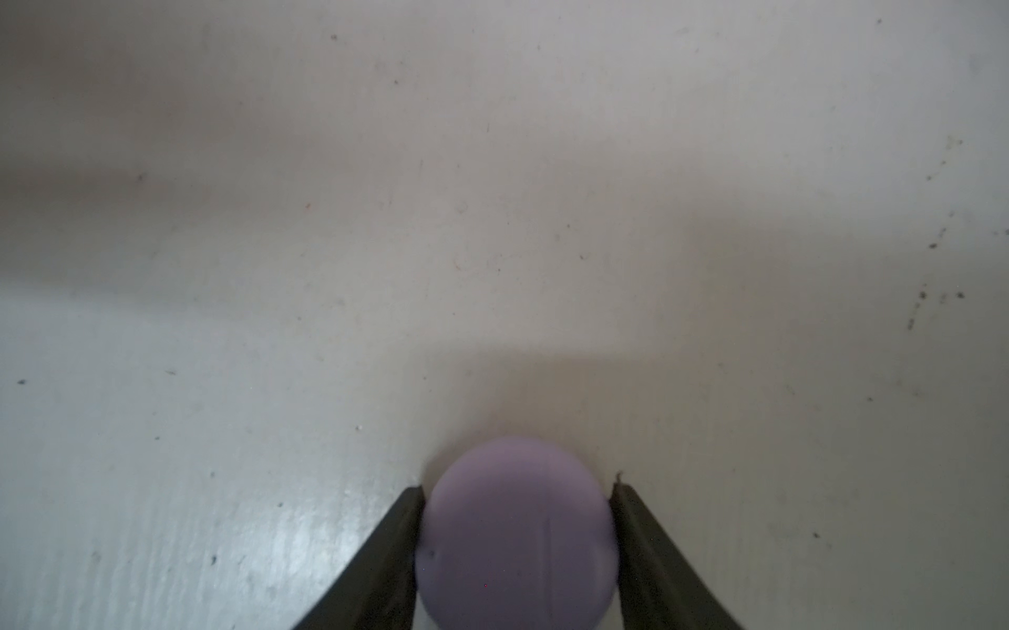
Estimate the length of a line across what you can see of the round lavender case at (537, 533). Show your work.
True size ≈ 4.6 cm
Edges: (420, 533), (614, 533)
Size in pixels = 614 - 420 = 194 px
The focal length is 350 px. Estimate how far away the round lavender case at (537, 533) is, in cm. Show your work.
Distance from the camera = focal length · true size / size in pixels = 350 · 4.6 / 194 = 8.3 cm
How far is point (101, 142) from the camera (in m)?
0.103
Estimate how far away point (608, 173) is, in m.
0.111
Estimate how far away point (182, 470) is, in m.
0.095
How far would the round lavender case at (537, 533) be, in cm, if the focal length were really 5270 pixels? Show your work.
Distance from the camera = focal length · true size / size in pixels = 5270 · 4.6 / 194 = 125.0 cm
